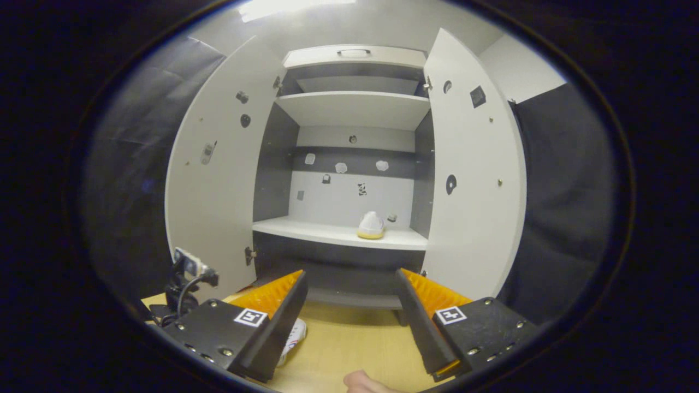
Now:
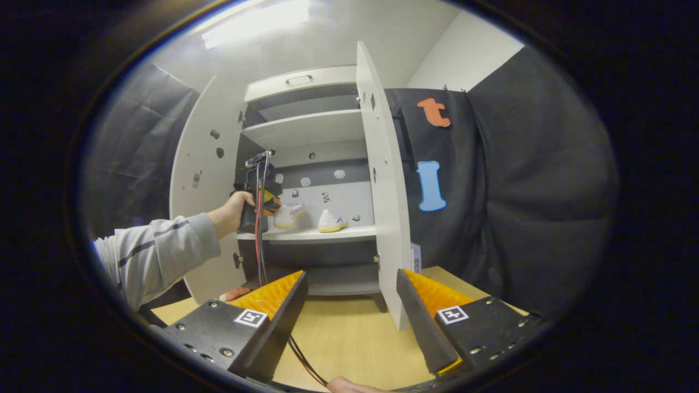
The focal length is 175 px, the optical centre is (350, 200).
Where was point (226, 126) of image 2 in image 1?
[257, 91]
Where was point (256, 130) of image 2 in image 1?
[293, 100]
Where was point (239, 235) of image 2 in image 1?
[255, 224]
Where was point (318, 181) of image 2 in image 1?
[355, 169]
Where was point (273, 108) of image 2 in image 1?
[317, 80]
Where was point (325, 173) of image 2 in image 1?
[365, 161]
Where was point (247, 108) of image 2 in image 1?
[286, 74]
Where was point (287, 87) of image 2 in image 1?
[338, 58]
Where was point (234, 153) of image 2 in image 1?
[263, 123]
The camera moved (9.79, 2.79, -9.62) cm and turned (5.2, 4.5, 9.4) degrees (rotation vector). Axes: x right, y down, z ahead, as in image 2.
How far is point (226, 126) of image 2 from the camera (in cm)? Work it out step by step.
In image 1: (257, 91)
Lens distortion: too large to triangulate
Estimated depth ≈ 42.5 cm
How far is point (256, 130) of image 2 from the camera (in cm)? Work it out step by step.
In image 1: (293, 100)
Lens distortion: too large to triangulate
Estimated depth ≈ 56.9 cm
